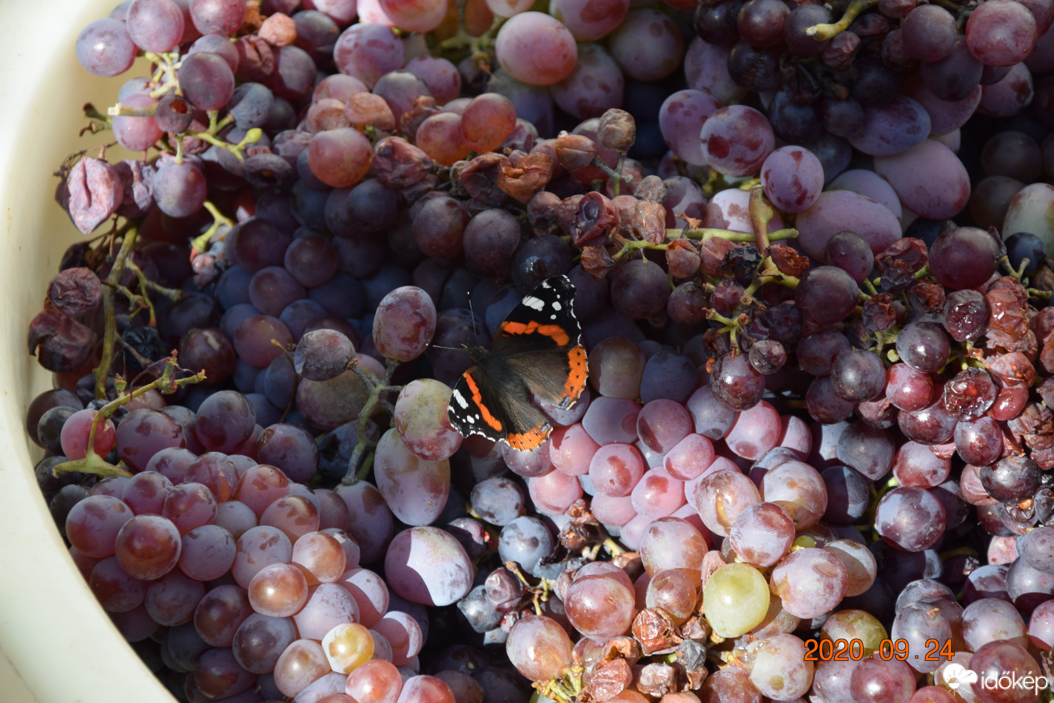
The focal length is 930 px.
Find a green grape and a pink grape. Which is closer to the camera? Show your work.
Green grape: pixel (736, 599), depth ≈ 24.2 cm
Pink grape: pixel (410, 481), depth ≈ 27.6 cm
Depths: 24.2 < 27.6
Answer: green grape
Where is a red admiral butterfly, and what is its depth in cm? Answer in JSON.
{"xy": [523, 370], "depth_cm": 28.2}
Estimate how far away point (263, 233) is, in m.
0.324
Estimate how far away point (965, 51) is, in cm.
27.1
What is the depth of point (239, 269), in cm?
33.4
